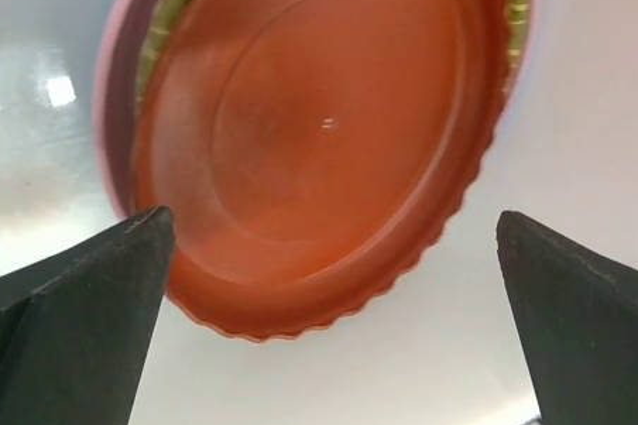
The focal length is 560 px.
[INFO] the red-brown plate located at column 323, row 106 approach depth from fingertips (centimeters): 7.0
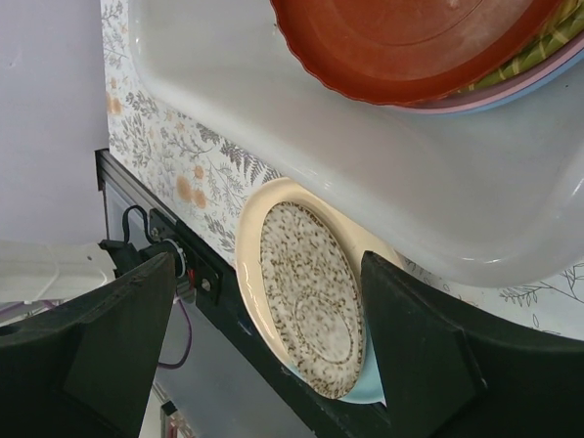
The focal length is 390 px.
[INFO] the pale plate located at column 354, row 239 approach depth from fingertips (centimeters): 9.1
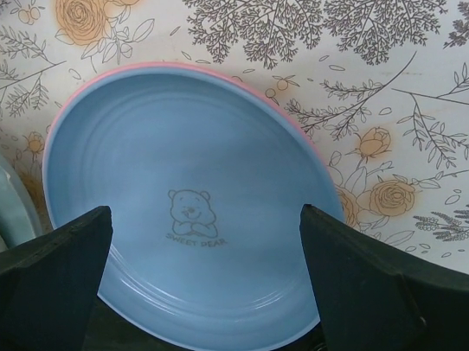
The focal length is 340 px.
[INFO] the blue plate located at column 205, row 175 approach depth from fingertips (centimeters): 5.3
